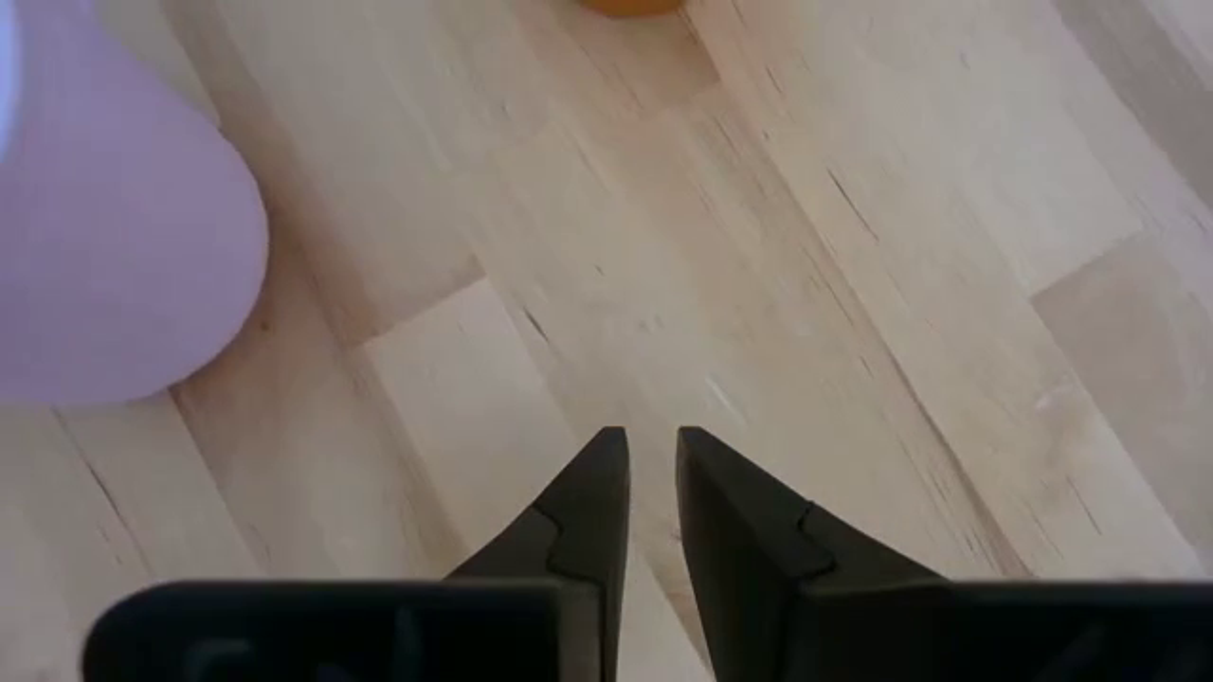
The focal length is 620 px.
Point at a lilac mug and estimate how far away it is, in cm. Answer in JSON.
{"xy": [133, 215], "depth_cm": 11.3}
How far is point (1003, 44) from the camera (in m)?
0.197
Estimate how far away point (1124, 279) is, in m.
0.188
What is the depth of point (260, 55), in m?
0.185
